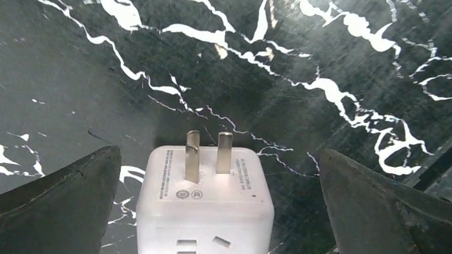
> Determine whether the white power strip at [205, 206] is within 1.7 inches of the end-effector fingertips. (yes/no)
Yes
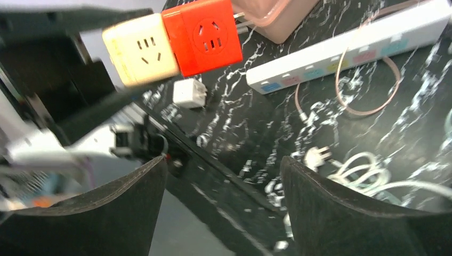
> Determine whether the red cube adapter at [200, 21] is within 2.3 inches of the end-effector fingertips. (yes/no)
No
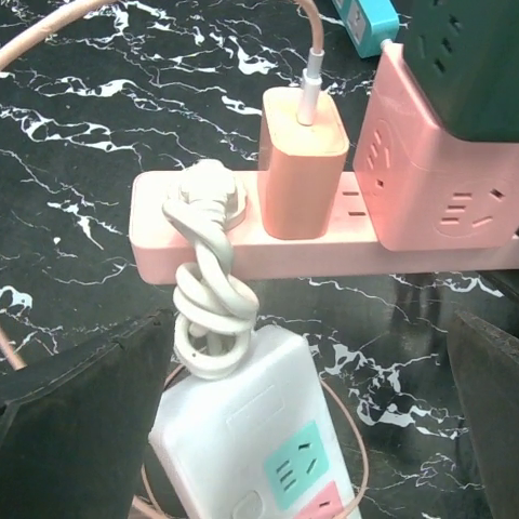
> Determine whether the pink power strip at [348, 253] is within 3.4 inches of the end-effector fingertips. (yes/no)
Yes
